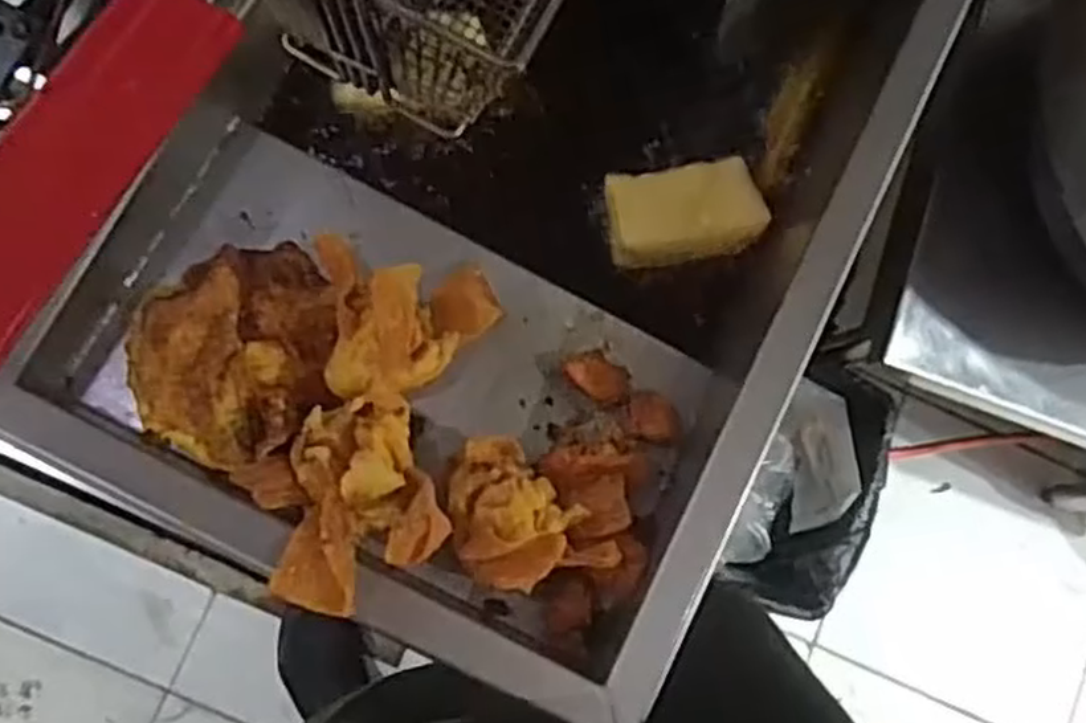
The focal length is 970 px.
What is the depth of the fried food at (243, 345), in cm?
56.9
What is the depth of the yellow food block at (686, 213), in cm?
66.6
